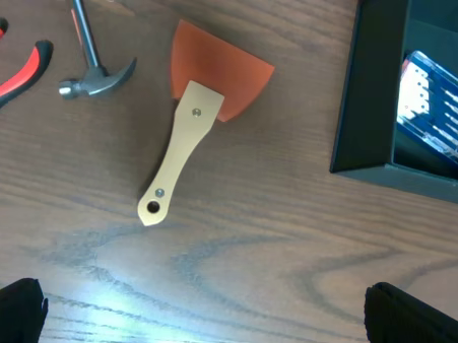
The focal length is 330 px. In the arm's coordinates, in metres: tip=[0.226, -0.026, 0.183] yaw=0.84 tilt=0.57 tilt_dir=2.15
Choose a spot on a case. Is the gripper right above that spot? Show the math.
Case: at (452, 112)
Spot straight below the gripper: (168, 242)
Offset right in the picture ≈ 0.279 m
Offset up in the picture ≈ 0.128 m
Picture right, in the arm's axes = (cos(yaw), sin(yaw)) = (cos(0.84), sin(0.84)) = (0.667, 0.745)
Picture up, in the arm's axes = (-sin(yaw), cos(yaw)) = (-0.745, 0.667)
Move = offset right × picture right + offset up × picture up = 0.279 × (0.667, 0.745) + 0.128 × (-0.745, 0.667) = (0.091, 0.293) m
New position = tip + move = (0.226, -0.026) + (0.091, 0.293) = (0.317, 0.267) m
Distance to move = √(0.091² + 0.293²) = 0.307 m
Lined up (within 0.02 m)? 0.307 ≥ 0.02, so no
